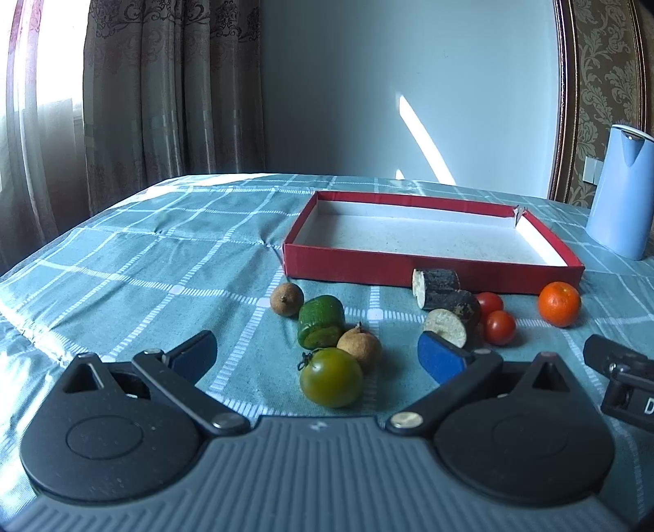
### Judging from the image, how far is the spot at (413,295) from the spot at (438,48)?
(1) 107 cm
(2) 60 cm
1

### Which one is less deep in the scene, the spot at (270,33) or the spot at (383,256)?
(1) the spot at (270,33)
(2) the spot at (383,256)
2

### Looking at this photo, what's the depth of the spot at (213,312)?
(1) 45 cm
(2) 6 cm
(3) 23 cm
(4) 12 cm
3

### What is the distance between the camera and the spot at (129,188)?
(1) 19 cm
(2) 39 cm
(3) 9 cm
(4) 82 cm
4

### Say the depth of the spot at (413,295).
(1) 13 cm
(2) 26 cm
2

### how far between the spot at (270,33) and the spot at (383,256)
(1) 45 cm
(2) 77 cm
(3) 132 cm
3

